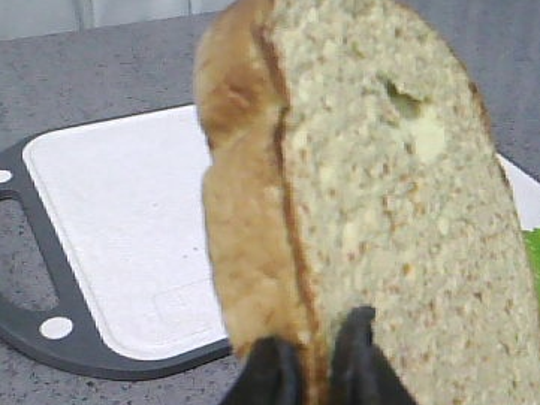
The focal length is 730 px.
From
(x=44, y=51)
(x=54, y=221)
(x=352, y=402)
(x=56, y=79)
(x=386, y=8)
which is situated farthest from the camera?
(x=44, y=51)

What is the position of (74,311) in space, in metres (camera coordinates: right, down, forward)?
(-0.100, 0.056, 0.383)

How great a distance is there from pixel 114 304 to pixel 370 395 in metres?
0.306

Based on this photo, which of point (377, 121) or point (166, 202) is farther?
point (166, 202)

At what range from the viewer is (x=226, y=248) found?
13.2 centimetres

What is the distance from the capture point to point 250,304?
0.419 feet

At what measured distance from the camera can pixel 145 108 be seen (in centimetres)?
57.6

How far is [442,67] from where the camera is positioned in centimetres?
17.3

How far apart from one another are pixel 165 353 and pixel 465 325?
229mm

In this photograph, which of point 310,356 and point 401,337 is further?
point 401,337

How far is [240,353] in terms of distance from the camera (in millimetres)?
129

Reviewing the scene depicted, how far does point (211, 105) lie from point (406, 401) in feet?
0.219

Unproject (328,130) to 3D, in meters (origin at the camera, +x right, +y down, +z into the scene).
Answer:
(0.011, -0.014, 0.138)

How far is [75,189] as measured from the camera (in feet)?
1.555

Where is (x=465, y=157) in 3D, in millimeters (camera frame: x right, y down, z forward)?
(47, -11, 173)

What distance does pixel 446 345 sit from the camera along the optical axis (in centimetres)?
15.0

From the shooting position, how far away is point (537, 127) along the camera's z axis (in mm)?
567

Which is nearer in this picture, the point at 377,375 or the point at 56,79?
the point at 377,375

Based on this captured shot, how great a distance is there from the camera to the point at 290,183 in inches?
5.01

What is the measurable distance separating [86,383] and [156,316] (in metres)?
0.048

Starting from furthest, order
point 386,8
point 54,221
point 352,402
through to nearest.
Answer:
1. point 54,221
2. point 386,8
3. point 352,402

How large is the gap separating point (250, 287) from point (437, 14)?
27.10 inches

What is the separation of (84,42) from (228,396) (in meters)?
0.618
